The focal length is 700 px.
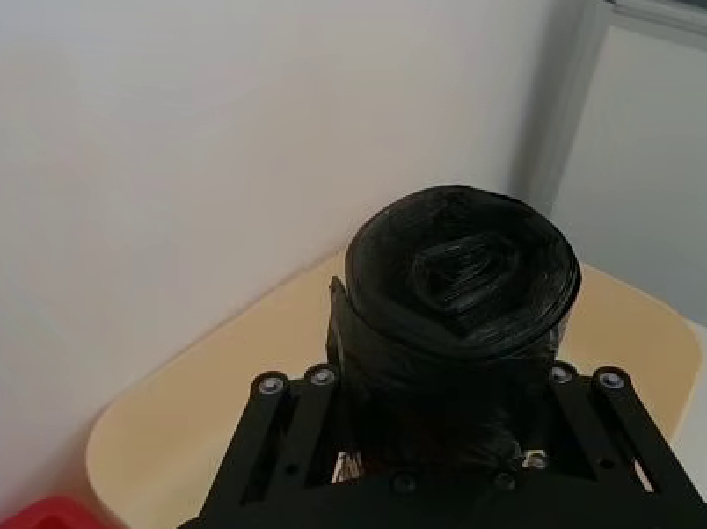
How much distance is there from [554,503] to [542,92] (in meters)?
0.717

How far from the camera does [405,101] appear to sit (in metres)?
0.502

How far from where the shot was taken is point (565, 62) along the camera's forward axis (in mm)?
785

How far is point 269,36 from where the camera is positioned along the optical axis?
1.185 feet

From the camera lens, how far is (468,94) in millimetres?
589

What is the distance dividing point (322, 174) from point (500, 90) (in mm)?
274

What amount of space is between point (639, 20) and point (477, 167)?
0.211 m

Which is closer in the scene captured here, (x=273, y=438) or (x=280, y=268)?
(x=273, y=438)

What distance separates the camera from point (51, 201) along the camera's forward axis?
0.290 meters

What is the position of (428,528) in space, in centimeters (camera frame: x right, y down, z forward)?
(1.1, 4.0, 10.4)

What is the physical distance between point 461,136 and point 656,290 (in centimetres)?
30.9

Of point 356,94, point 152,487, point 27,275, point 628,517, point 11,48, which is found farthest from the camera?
point 356,94

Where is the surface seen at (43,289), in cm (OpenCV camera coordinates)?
(-13.0, 1.0, 30.3)

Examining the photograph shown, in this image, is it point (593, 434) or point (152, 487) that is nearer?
point (593, 434)

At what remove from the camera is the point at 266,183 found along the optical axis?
1.327ft

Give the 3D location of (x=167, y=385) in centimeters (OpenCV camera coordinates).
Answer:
(-10.0, 6.6, 38.9)

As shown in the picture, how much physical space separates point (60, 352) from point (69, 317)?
1.7cm

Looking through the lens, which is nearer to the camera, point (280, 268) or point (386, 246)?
point (386, 246)

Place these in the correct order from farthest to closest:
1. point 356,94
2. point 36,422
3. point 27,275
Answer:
1. point 356,94
2. point 36,422
3. point 27,275

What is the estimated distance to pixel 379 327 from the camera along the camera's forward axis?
0.125 metres

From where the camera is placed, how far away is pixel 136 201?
0.328 m

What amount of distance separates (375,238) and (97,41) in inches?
7.66

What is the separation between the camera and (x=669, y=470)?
124mm
